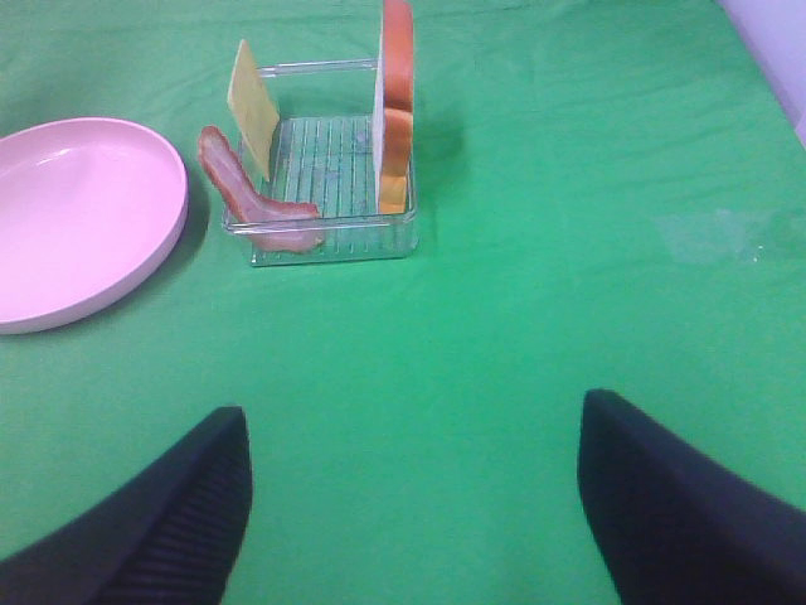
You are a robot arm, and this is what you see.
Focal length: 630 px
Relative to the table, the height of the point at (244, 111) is 57 mm.
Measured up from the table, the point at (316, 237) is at 23 mm.
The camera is 351 mm above the table.
